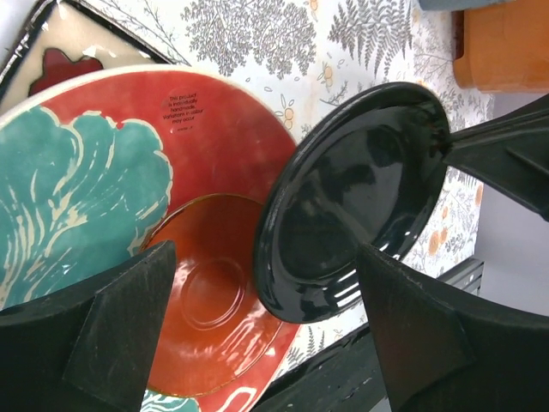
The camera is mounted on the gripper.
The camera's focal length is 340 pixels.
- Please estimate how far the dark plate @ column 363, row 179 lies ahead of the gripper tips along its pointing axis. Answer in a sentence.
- Along the gripper's pointing direction, the dark plate @ column 363, row 179 lies ahead of the fingertips by 0.061 m.
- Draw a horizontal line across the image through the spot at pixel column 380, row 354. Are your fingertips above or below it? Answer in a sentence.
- The fingertips appear above the spot at pixel column 380, row 354 in the image.
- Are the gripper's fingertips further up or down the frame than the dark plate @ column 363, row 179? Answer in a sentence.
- The gripper's fingertips are further down in the frame.
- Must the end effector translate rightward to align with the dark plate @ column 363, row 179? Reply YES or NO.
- YES
